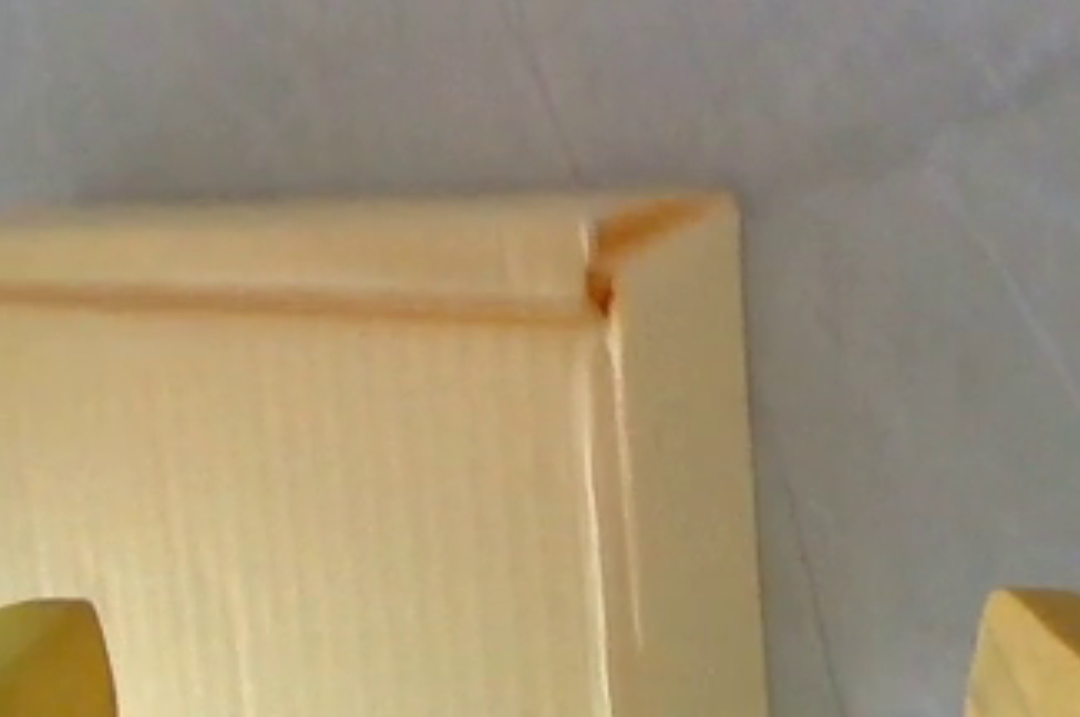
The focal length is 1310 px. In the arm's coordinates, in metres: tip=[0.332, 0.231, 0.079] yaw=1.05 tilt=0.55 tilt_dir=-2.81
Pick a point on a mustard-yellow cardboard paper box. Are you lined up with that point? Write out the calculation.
Mustard-yellow cardboard paper box: pixel (387, 479)
Spot straight below the gripper: (688, 507)
Gap right in the image ~ -0.029 m
Gap up in the image ~ 0.002 m
Image right, in the arm's axes = (cos(yaw), sin(yaw)) = (cos(1.05), sin(1.05)) = (0.498, 0.867)
Image up, in the arm's axes = (-sin(yaw), cos(yaw)) = (-0.867, 0.498)
Move = gap right * image right + gap up * image up = -0.029 * (0.498, 0.867) + 0.002 * (-0.867, 0.498) = (-0.016, -0.024) m
Goal = tip + move = (0.332, 0.231) + (-0.016, -0.024) = (0.316, 0.207) m
Length of the move = sqrt((-0.016)**2 + (-0.024)**2) = 0.029 m
Lined up (within 0.02 m)? 0.029 >= 0.02, so no
